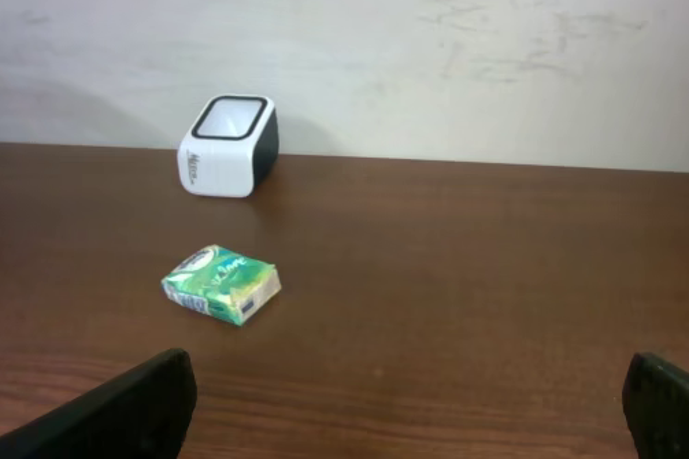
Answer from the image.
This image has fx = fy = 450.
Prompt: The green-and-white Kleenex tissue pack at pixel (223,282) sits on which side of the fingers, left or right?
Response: Left.

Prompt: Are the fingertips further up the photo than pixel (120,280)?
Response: No.

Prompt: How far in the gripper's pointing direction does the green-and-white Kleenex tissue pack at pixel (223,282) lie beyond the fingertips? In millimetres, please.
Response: 218 millimetres.

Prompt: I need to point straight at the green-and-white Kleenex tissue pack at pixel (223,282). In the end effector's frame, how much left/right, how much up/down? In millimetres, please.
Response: Left: 144 millimetres / down: 124 millimetres.

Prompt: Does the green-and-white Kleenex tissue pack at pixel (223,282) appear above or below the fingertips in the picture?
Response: Above.

